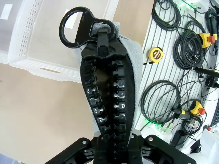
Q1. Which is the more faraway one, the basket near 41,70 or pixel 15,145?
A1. pixel 15,145

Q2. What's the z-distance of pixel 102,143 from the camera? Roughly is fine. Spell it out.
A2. ten centimetres

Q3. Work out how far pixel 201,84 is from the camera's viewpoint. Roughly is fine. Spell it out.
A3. sixty-two centimetres

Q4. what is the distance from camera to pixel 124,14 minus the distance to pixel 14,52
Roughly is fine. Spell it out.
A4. nine centimetres

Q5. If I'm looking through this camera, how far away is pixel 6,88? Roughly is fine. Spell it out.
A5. twenty-nine centimetres

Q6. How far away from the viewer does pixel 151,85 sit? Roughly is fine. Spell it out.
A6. fifty-five centimetres

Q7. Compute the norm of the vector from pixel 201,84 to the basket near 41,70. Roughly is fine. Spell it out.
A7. eighty-two centimetres

